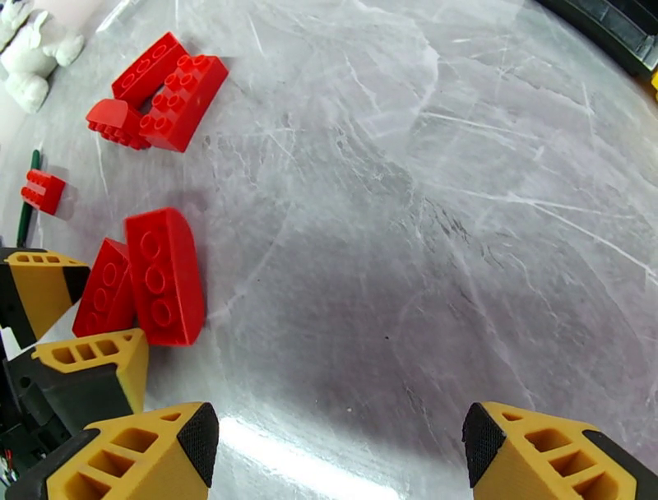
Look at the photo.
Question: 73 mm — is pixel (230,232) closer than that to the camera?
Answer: No.

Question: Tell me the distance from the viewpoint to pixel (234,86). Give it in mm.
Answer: The depth of pixel (234,86) is 195 mm.

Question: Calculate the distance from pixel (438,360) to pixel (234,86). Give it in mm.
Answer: Going straight from pixel (438,360) to pixel (234,86) covers 193 mm.

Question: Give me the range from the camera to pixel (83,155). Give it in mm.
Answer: The estimated depth of pixel (83,155) from the camera is 224 mm.

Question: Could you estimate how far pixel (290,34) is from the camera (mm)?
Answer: The z-distance from the camera to pixel (290,34) is 196 mm.

